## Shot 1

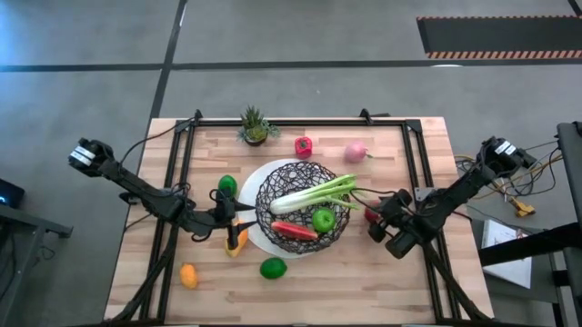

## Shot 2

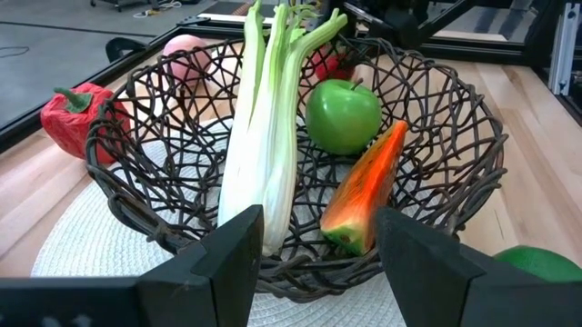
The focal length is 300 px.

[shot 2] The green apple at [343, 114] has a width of 77 millimeters.
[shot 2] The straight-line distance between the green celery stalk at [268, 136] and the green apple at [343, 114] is 98 millimeters.
